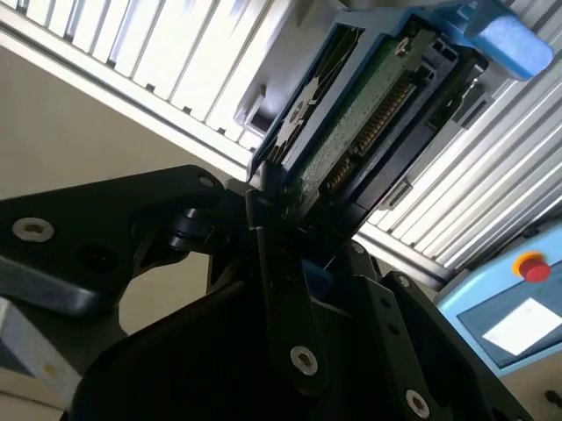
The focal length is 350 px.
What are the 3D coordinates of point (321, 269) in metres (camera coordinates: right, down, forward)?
(0.015, 0.021, 0.122)

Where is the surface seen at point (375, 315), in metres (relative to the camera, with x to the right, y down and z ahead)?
(0.024, 0.027, 0.088)

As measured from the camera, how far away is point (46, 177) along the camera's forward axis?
0.410 metres

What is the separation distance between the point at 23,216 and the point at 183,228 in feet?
0.136

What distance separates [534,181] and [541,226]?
0.062 m

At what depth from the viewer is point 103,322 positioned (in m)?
0.067

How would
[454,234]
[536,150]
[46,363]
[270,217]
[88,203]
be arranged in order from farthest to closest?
1. [454,234]
2. [536,150]
3. [270,217]
4. [88,203]
5. [46,363]

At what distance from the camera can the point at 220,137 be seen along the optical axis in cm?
37.3

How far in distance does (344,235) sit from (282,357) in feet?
0.207

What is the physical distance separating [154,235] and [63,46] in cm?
33.1

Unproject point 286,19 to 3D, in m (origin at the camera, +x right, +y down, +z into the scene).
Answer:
(0.007, -0.169, 0.308)

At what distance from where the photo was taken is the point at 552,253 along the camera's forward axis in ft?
1.321

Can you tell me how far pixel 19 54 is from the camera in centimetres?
33.3

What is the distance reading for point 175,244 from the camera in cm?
10.3

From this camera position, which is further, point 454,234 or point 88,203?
point 454,234

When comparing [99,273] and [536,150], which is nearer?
[99,273]

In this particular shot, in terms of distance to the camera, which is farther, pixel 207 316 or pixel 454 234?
pixel 454 234

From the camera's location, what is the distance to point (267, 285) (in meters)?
0.081

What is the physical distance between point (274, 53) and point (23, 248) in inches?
11.86

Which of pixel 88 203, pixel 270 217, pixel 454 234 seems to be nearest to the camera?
pixel 88 203

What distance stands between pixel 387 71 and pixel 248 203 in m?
0.063

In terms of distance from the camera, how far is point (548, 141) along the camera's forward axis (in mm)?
366

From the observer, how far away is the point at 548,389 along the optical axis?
2.085m
